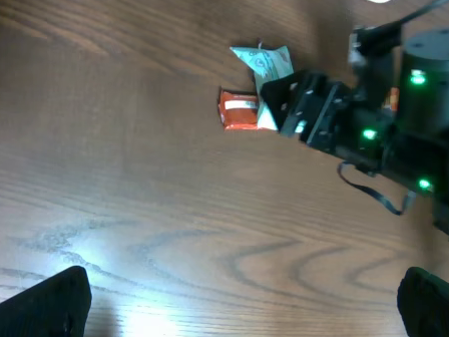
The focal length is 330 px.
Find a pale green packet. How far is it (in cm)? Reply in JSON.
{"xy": [270, 63], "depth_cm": 41.1}
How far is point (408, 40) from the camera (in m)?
0.226
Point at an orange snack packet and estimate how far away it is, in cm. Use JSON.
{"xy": [238, 104], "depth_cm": 40.2}
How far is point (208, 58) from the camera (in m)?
0.409
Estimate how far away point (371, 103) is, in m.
0.310
